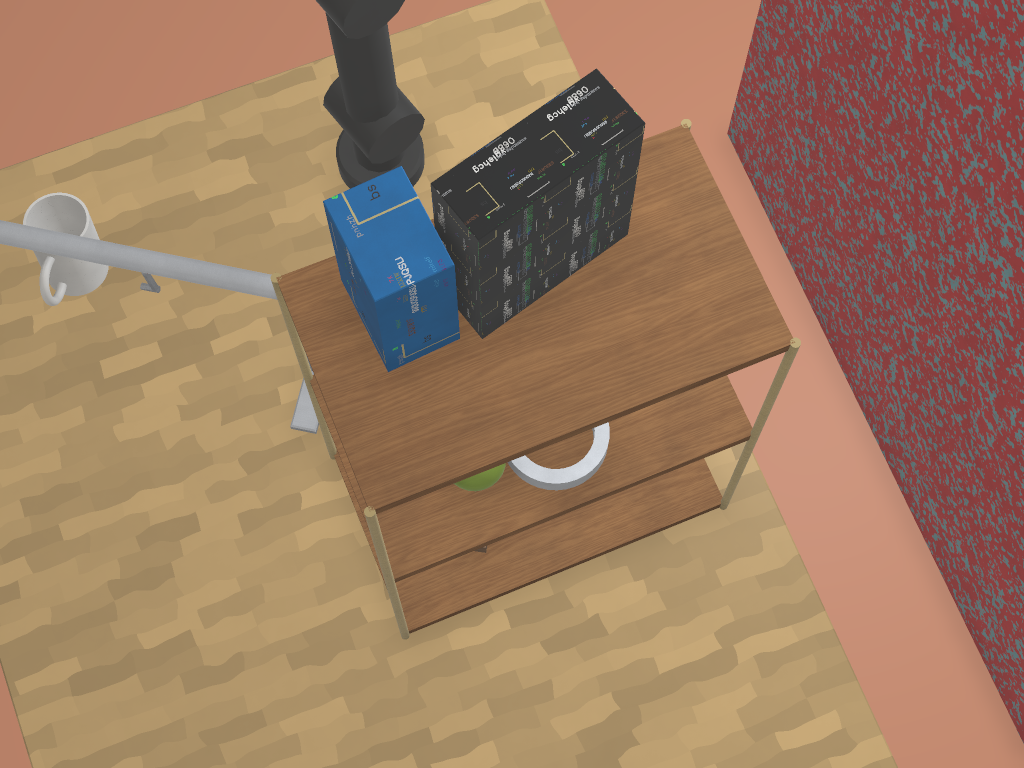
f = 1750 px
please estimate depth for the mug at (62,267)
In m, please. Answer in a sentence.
The distance between the camera and the mug at (62,267) comes out to 1.89 meters.

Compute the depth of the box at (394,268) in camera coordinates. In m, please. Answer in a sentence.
The estimated depth of the box at (394,268) from the camera is 1.33 meters.

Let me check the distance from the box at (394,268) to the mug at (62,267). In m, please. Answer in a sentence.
The box at (394,268) and the mug at (62,267) are 0.69 meters apart.

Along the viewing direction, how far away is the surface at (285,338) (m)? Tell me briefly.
The camera depth at the surface at (285,338) is 2.04 meters.

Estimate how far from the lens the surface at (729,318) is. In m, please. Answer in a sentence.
From where the picture was taken, the surface at (729,318) is about 1.49 meters away.

